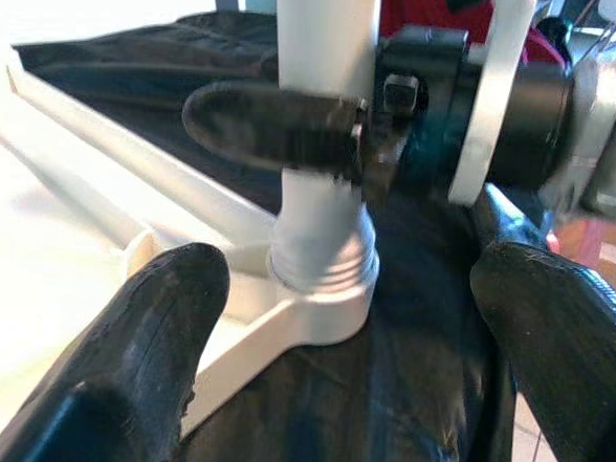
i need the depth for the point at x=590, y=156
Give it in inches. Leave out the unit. 5.1
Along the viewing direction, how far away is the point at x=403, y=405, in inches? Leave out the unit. 7.2
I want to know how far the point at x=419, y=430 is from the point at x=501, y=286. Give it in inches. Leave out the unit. 4.4
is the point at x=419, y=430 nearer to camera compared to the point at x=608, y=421 No.
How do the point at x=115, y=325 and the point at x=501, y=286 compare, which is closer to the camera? point at x=115, y=325
